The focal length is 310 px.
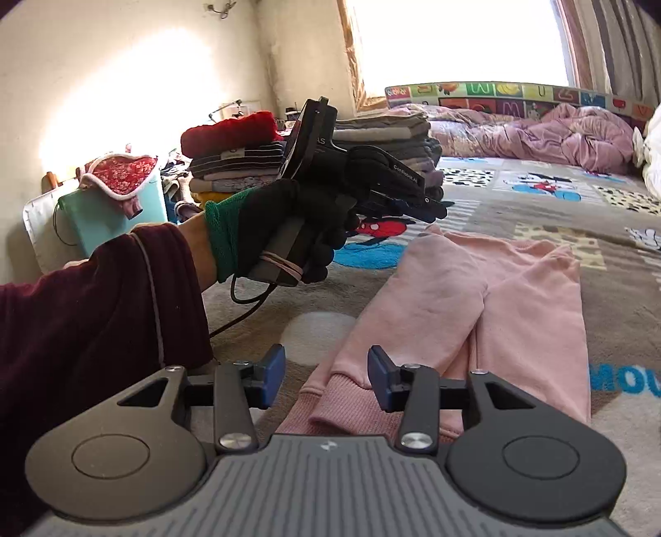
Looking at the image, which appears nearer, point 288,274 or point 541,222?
point 288,274

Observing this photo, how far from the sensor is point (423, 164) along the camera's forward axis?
54.6 centimetres

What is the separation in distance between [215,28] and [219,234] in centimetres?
236.6

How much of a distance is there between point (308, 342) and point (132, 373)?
0.479ft

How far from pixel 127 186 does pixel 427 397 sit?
131.4 cm

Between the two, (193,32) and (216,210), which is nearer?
(216,210)

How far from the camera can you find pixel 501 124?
1.268 meters

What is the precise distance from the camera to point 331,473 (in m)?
0.048

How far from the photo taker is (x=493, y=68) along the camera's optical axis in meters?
1.267

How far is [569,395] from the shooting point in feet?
0.439

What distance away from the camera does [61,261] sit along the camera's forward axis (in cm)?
107.8

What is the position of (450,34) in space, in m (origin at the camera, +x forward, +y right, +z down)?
(1.288, 0.742, -1.460)

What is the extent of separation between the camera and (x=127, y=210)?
1.051 m

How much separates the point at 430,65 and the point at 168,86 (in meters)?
1.630

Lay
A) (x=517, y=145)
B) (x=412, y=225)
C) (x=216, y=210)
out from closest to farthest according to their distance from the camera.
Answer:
(x=216, y=210)
(x=412, y=225)
(x=517, y=145)

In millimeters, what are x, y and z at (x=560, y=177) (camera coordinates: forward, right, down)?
(748, 764, -332)

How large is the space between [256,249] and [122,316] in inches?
4.84

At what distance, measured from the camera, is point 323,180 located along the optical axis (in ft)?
0.859

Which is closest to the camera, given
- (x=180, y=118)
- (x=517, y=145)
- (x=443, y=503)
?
(x=443, y=503)

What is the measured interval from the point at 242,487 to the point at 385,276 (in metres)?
0.303

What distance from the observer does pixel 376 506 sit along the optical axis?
4.0 cm

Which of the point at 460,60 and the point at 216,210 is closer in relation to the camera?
the point at 216,210

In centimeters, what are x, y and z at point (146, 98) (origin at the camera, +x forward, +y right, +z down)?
(137.2, -107.0, -107.9)
